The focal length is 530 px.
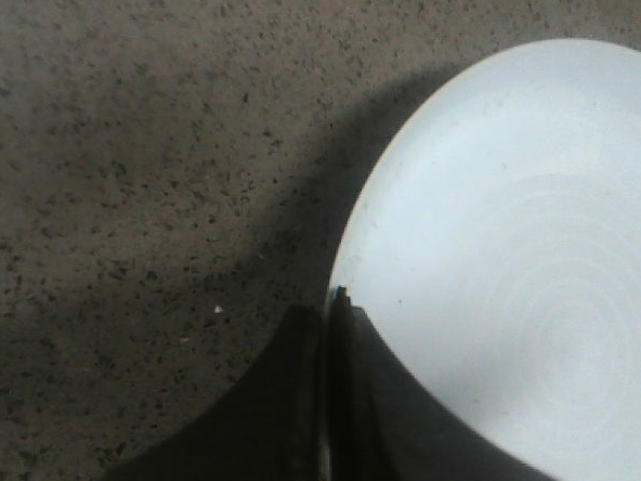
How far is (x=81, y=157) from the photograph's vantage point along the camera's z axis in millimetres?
156

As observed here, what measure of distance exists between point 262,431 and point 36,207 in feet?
0.37

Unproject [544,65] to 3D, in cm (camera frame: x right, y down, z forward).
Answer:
(7.6, -5.9, 17.9)

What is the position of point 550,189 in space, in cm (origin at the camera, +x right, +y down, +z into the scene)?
(8.1, -1.8, 18.7)

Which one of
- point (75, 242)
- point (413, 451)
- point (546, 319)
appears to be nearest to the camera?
point (413, 451)

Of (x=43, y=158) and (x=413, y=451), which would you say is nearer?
(x=413, y=451)

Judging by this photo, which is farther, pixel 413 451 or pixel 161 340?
pixel 161 340

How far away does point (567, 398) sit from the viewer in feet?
0.59

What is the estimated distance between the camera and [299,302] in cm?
16.9

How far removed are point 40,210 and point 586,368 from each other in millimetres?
180

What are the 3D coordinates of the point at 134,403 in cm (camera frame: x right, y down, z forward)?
(-5.1, 4.5, 15.0)

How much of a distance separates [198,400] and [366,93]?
116 millimetres

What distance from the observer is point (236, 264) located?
0.541ft

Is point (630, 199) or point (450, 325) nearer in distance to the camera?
point (450, 325)

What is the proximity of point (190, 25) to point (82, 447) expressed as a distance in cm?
13.0

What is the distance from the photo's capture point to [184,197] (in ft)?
0.54

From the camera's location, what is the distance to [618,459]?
0.18 meters

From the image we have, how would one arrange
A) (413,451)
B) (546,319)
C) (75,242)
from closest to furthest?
(413,451) → (75,242) → (546,319)

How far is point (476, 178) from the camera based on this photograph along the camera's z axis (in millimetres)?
178

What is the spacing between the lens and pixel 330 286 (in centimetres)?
15.8

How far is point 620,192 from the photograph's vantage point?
197 mm

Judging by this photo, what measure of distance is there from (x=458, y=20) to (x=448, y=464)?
18.7 cm
